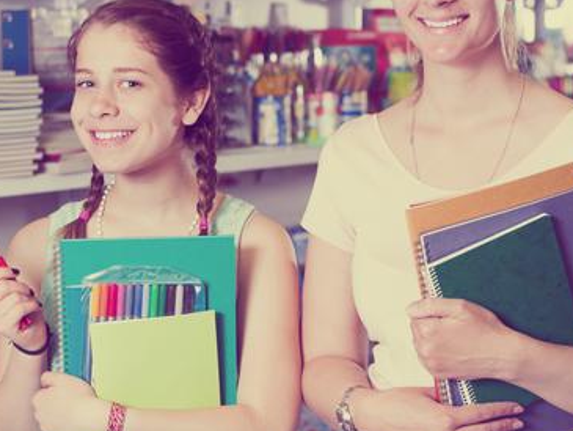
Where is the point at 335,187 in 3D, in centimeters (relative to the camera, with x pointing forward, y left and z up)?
(170, -6, 3)

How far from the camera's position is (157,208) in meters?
1.82

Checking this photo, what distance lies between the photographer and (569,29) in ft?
16.4

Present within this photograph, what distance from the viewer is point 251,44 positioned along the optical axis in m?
3.39

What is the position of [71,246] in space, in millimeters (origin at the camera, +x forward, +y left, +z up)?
(1658, 248, -35)

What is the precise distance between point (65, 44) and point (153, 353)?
1.44 metres

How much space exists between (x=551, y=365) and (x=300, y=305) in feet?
1.40

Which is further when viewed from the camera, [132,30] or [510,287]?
[132,30]

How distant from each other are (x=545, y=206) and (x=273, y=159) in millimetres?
1852

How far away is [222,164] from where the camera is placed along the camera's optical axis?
124 inches

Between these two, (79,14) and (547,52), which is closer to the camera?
(79,14)

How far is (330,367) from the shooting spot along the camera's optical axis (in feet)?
5.55

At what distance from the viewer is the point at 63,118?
114 inches

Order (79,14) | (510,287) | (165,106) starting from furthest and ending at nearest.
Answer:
(79,14) > (165,106) > (510,287)

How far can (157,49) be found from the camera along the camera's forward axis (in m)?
1.79

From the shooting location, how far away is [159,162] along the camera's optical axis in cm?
180

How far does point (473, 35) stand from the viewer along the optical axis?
1.58m

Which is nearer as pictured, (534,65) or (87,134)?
(87,134)

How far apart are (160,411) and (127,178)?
0.31 m

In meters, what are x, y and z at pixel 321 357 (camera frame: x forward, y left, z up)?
(1.71, -0.04, -0.17)

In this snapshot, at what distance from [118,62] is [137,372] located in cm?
38

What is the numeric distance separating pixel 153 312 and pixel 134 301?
1.0 inches

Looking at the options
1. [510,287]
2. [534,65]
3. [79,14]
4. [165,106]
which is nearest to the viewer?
[510,287]
